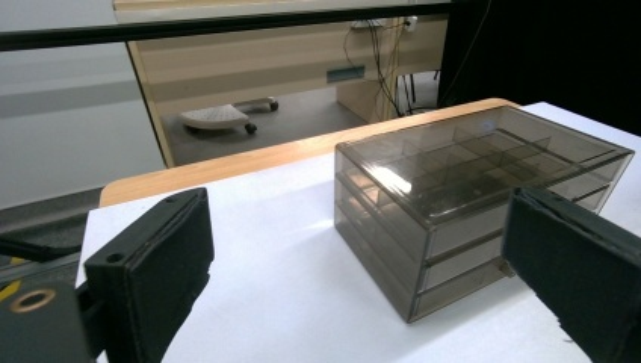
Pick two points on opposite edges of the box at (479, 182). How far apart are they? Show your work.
Physical span ≈ 25.1 cm
Edges: (350, 245), (581, 133)
Span in the image = √((581 − 350)² + (245 − 133)²) = 257 px
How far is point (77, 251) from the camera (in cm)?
111.5
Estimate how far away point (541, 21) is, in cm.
112.8
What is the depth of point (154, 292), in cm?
6.5
